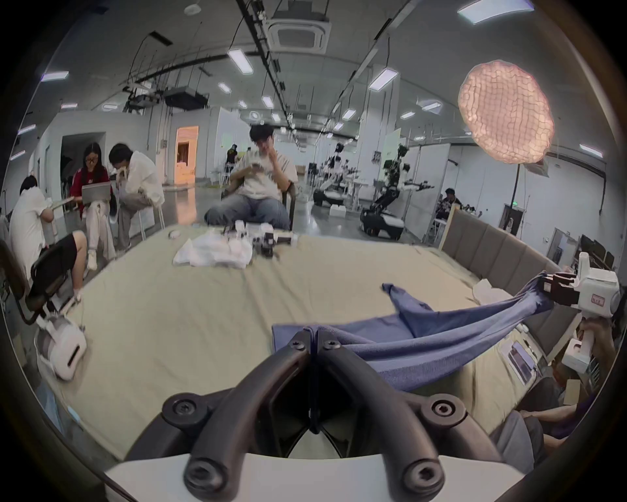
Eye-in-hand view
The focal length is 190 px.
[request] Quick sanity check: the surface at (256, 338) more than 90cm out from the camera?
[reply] no
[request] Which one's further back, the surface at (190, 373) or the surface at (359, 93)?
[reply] the surface at (359, 93)
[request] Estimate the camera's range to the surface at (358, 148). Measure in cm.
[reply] approximately 545.0cm
